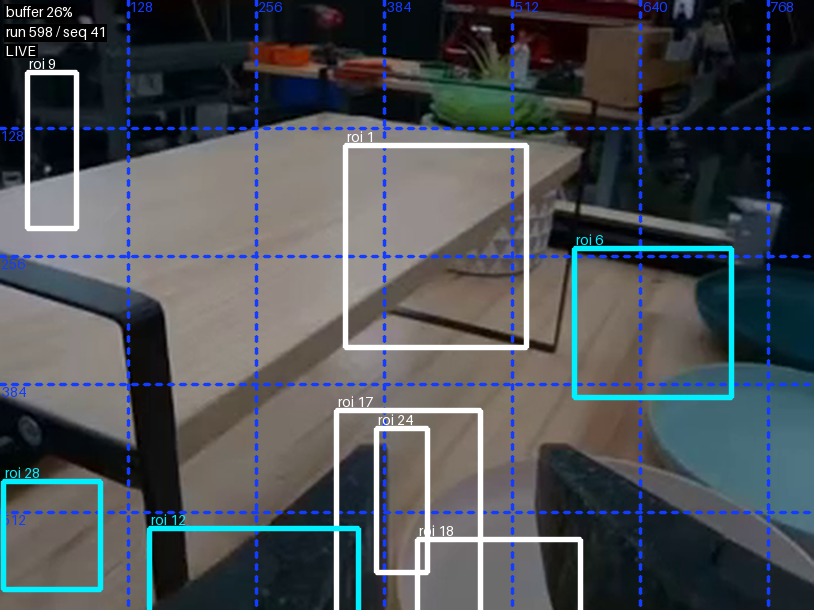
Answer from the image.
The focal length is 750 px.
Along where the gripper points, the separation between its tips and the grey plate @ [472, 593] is 0.18 metres.
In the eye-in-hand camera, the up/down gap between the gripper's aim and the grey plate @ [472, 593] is 0.16 metres down.
